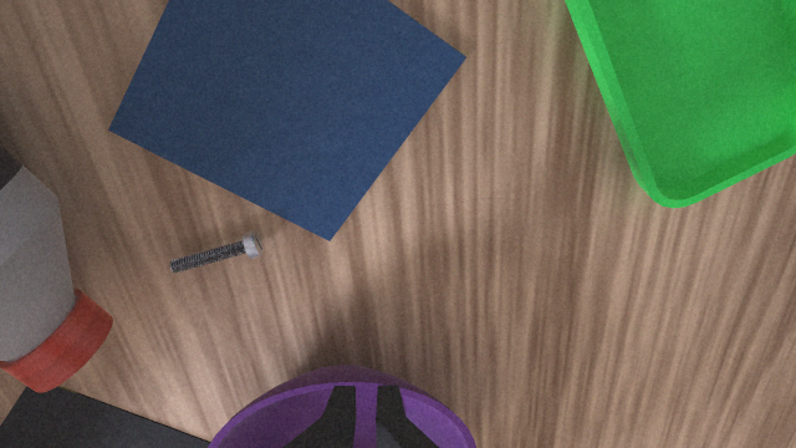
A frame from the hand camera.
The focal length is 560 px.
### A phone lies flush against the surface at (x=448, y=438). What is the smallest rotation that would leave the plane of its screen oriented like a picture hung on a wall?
37°

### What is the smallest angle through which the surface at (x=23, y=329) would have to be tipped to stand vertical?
41°

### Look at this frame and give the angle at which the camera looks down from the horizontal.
57°

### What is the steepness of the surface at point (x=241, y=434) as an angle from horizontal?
51°

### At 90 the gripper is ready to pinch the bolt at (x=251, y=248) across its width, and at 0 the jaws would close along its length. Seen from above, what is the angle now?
15°

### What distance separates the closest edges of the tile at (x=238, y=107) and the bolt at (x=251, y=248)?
0.9 centimeters

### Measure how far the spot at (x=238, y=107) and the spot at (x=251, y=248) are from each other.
4.8 centimeters

